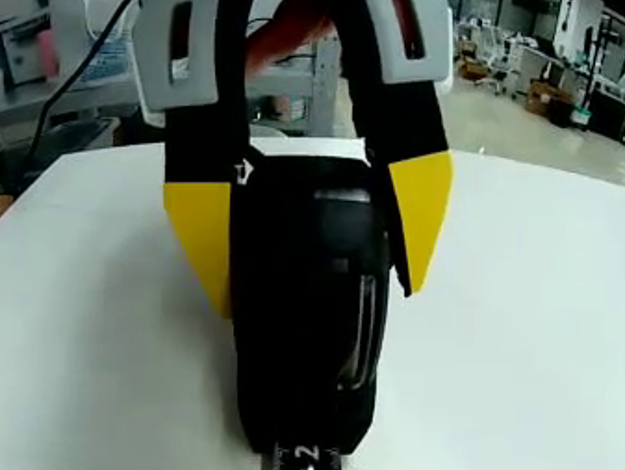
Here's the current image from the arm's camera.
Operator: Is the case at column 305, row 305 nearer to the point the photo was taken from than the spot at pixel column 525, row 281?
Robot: Yes
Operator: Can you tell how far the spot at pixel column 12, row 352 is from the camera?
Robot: Roughly 15.1 cm.
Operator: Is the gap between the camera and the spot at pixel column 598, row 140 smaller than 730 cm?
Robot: Yes
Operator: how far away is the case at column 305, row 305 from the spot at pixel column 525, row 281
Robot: Roughly 17.6 cm.
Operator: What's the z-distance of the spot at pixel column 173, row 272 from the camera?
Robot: Roughly 20.6 cm.
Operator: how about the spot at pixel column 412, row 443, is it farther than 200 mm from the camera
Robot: No
